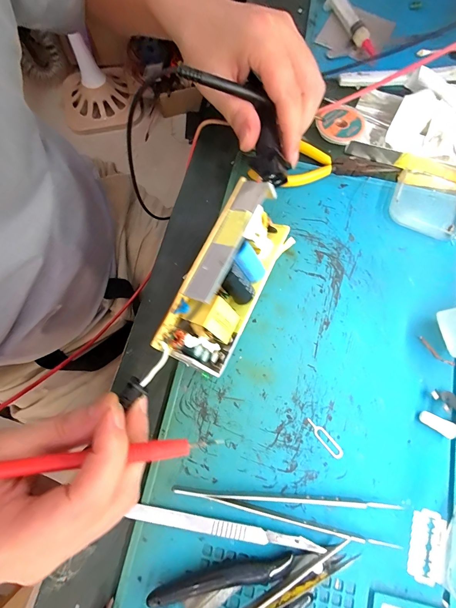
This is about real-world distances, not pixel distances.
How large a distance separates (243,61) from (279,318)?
0.19 meters

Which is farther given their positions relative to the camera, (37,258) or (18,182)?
(37,258)

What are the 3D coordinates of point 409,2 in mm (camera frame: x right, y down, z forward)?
(196, -325, 321)

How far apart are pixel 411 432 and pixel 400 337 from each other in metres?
0.07

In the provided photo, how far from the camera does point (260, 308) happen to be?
0.785ft

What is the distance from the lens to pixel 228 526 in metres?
0.20

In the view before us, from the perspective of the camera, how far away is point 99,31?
1.06 m

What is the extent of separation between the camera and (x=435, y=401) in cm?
21.9

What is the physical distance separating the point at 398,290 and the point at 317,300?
69mm

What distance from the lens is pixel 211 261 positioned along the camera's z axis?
191mm

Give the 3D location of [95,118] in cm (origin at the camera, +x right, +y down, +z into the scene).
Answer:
(-51.1, -71.3, 114.7)

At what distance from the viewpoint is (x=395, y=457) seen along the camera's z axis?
0.21 metres

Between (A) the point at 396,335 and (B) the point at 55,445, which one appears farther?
(A) the point at 396,335

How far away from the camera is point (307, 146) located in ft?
0.89

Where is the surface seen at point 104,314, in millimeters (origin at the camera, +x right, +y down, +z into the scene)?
(-185, 15, 446)

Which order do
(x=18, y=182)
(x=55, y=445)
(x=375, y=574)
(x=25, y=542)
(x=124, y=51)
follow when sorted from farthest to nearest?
1. (x=124, y=51)
2. (x=18, y=182)
3. (x=375, y=574)
4. (x=55, y=445)
5. (x=25, y=542)

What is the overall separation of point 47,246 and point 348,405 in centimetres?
32.2

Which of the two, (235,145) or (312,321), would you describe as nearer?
(312,321)

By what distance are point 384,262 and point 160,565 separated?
0.28m

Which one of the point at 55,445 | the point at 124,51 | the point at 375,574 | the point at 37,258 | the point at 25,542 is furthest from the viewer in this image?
the point at 124,51

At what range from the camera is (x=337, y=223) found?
260mm

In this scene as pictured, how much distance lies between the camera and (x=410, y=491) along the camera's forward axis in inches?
8.16

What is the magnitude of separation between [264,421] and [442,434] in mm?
128
